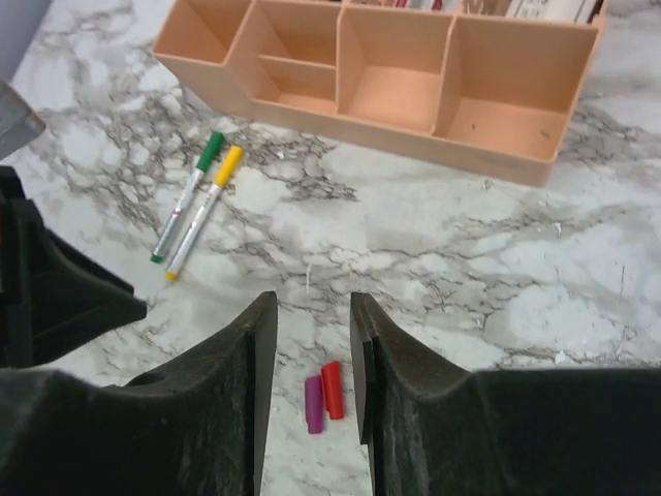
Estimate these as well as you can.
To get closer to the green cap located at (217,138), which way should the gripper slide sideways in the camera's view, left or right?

left

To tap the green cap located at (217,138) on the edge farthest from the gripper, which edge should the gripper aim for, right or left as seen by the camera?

left

